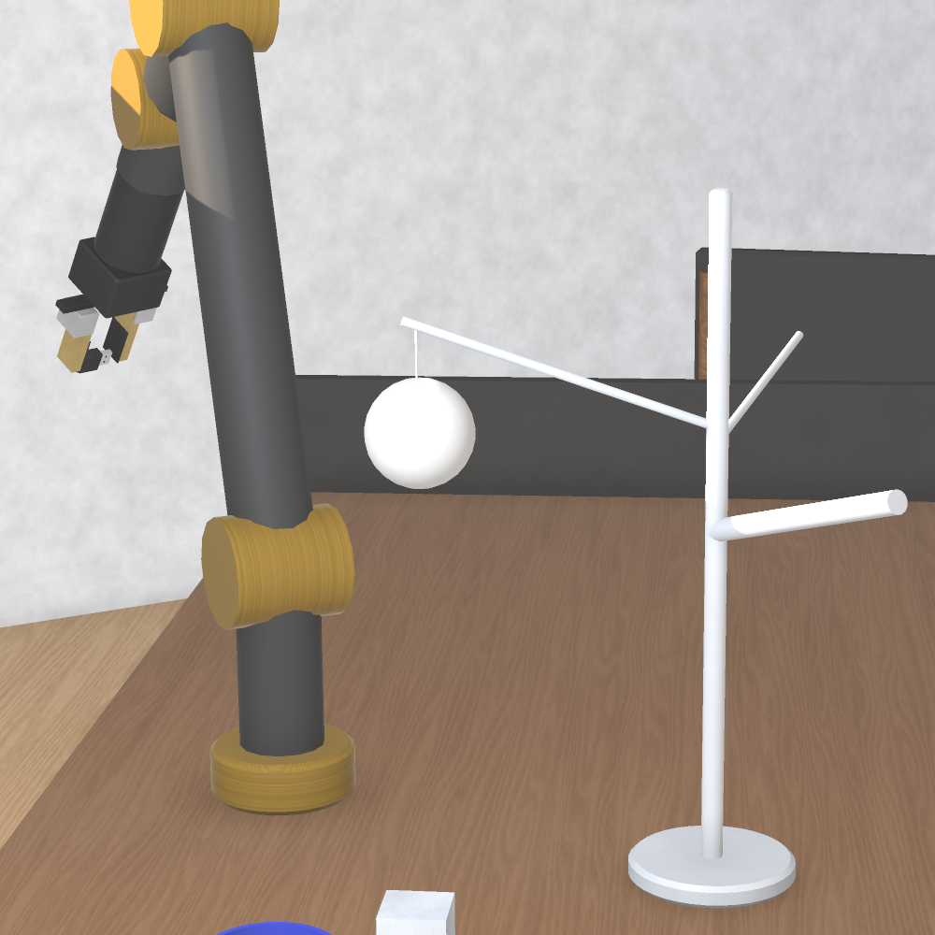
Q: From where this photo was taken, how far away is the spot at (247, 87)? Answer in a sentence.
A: The spot at (247, 87) is at a depth of 1.62 metres.
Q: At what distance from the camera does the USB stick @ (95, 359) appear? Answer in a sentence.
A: The range from the camera to the USB stick @ (95, 359) is 1.97 metres.
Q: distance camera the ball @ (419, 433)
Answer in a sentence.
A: In this image, the depth of the ball @ (419, 433) is roughly 1.41 metres.
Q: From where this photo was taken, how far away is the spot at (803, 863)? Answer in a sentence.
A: As far as I can tell, the spot at (803, 863) is 1.53 metres from the camera.
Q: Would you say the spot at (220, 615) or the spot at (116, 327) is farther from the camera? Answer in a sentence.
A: Between the spot at (116, 327) and the spot at (220, 615), the one that lies farther from the camera is the spot at (116, 327).
